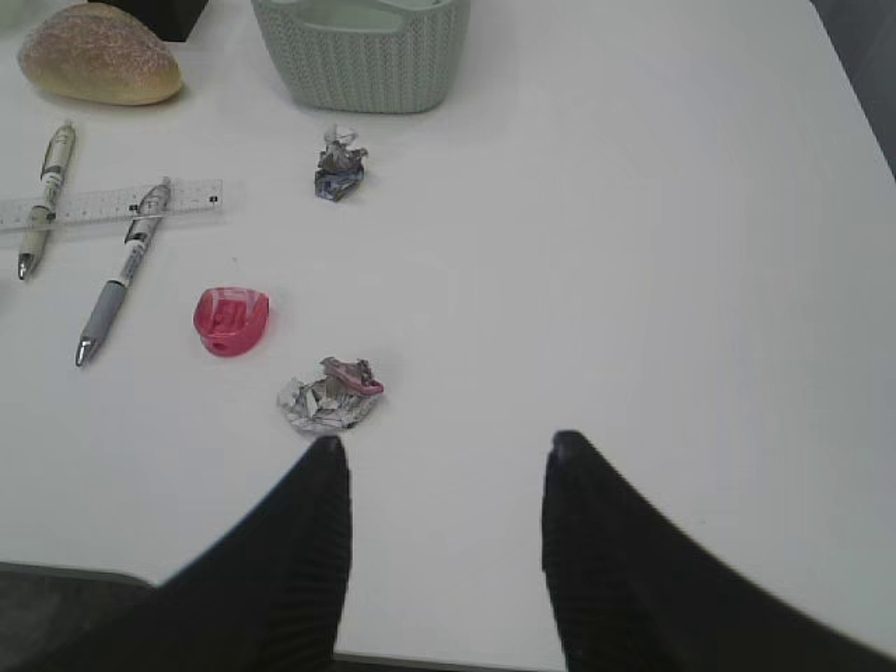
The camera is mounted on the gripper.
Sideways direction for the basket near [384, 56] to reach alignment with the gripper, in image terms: right.
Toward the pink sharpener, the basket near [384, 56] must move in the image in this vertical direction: down.
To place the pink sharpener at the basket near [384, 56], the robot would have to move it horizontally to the right in the image.
